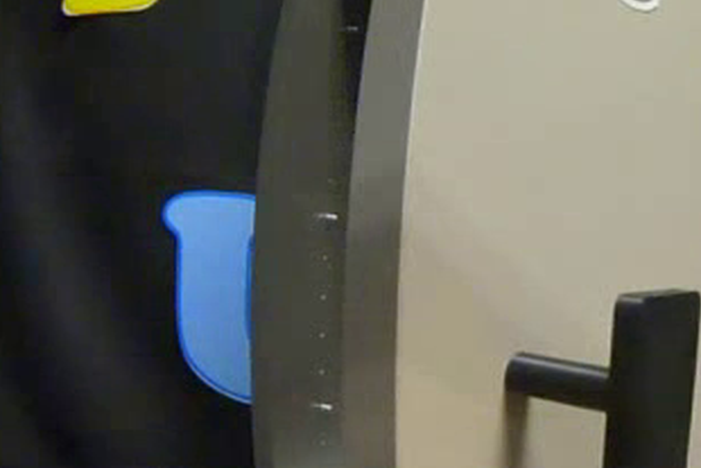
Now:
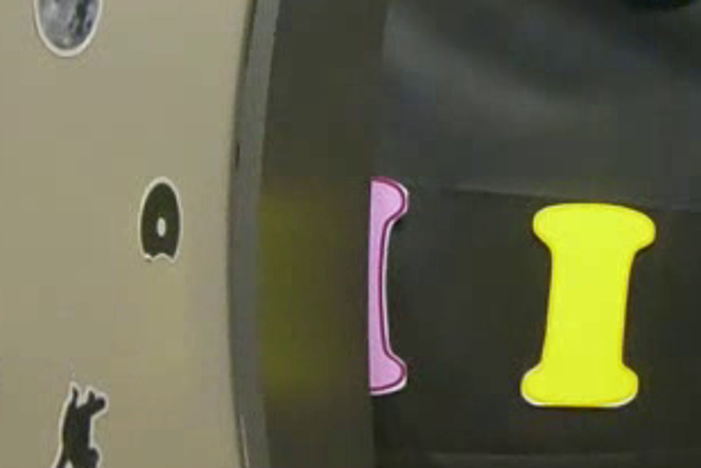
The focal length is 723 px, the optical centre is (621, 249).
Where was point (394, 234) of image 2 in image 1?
out of view
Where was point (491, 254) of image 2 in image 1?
out of view
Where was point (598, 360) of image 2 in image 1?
out of view
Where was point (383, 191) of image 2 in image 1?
out of view
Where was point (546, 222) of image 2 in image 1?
out of view
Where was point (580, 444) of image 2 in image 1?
out of view
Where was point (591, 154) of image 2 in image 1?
out of view
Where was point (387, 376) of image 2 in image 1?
out of view
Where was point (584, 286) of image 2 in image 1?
out of view
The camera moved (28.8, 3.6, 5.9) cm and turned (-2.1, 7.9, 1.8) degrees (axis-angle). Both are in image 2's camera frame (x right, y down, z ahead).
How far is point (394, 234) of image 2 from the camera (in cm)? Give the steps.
Same point in image 1: out of view, so can't triangulate
Estimated depth ≈ 87.4 cm
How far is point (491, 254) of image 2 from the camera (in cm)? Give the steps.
Same point in image 1: out of view, so can't triangulate
Estimated depth ≈ 90.6 cm
